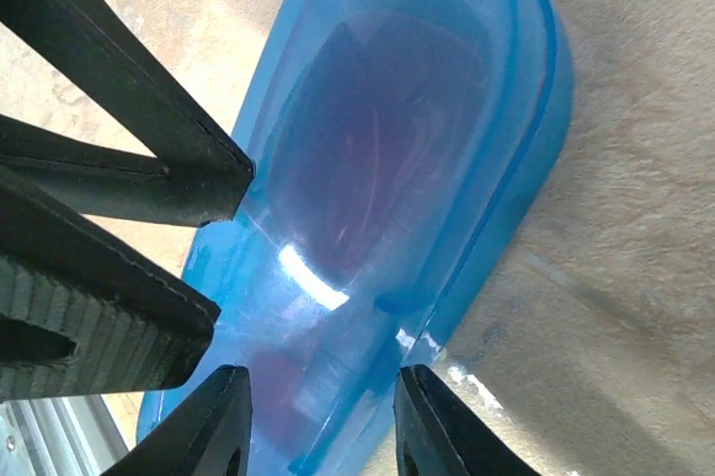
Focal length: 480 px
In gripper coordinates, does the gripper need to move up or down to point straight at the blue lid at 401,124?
up
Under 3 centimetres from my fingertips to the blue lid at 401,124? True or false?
false
